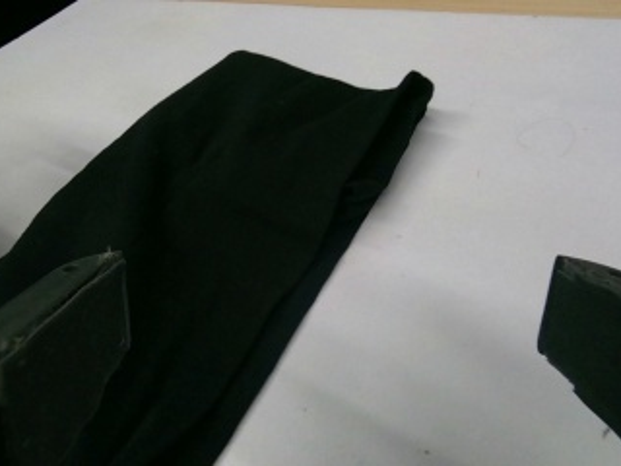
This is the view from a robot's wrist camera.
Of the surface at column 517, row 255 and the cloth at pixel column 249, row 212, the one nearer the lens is the surface at column 517, row 255.
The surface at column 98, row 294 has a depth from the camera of 7.6 cm.
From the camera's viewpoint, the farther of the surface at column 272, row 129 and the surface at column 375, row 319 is the surface at column 272, row 129.
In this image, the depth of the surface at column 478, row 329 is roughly 17.7 cm.
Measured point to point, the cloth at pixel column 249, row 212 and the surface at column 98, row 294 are 16.7 cm apart.
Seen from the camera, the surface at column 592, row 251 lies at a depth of 19.2 cm.
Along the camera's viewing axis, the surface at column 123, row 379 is 18.3 cm out.
